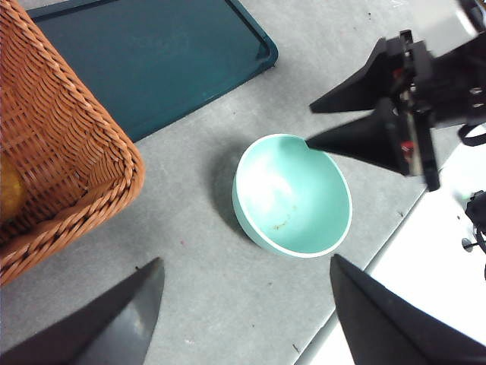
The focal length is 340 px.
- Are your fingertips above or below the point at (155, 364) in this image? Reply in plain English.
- The fingertips appear above the point at (155, 364) in the image.
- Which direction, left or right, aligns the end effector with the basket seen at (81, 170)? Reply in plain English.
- Left.
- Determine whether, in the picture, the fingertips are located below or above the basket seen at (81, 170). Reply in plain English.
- The fingertips appear below the basket seen at (81, 170) in the picture.
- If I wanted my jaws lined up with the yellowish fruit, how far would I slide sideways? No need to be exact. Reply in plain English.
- From here, 0.16 m to the left.
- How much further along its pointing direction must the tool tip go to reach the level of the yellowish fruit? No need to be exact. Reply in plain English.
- 0.12 m along the approach axis.
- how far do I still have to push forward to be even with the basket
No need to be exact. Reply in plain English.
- Still 0.17 m.
